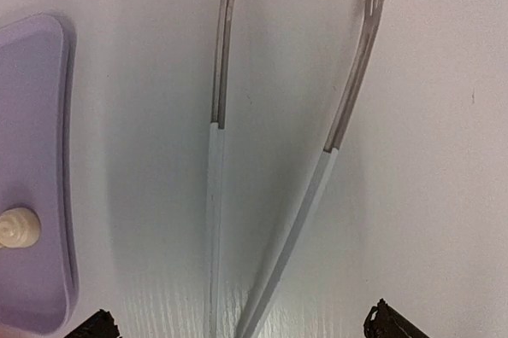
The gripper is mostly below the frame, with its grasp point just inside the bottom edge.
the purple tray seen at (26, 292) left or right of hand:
Left.
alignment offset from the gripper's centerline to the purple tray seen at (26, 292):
Left: 6.0 inches; down: 2.1 inches.
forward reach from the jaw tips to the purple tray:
1.9 inches.
